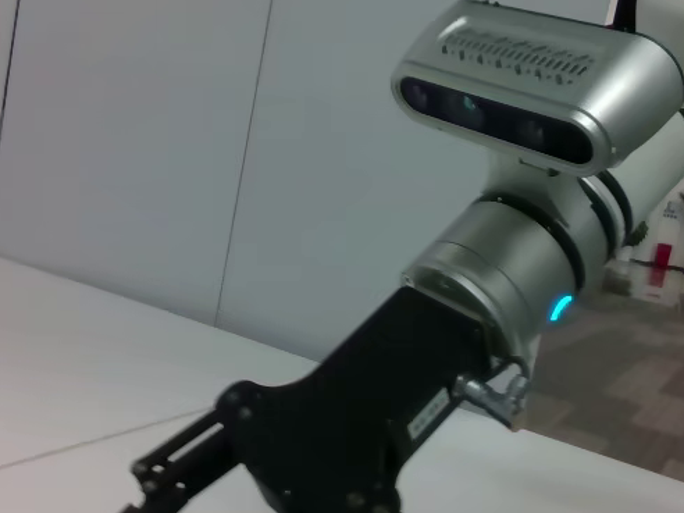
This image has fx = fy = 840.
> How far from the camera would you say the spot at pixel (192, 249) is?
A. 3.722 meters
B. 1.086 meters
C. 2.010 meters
B
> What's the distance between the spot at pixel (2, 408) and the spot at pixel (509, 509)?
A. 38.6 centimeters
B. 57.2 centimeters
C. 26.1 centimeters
A
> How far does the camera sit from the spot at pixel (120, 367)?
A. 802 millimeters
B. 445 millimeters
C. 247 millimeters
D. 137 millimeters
A
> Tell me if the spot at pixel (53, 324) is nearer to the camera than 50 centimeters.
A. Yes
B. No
B
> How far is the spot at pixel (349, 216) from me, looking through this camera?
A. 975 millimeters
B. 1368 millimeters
A
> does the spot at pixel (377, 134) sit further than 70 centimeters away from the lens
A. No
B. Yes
B
